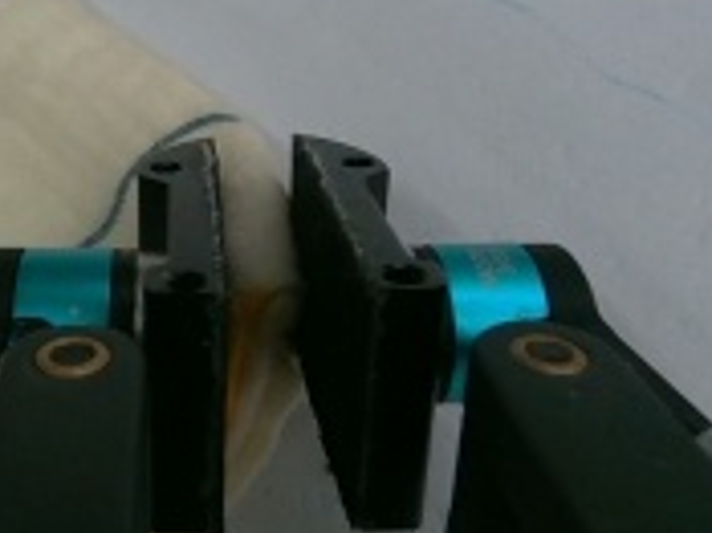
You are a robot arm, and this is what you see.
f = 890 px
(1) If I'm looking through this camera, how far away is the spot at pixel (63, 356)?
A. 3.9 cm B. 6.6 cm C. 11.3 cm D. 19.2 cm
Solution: B
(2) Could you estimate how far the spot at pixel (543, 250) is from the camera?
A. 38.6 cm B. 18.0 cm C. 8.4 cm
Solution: C
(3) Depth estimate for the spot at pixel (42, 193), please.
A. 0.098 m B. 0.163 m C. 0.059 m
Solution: A
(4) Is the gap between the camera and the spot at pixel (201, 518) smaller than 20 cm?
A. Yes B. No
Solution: A
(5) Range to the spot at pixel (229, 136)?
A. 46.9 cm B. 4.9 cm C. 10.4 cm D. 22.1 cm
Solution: C
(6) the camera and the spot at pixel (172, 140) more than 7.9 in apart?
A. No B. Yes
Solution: A
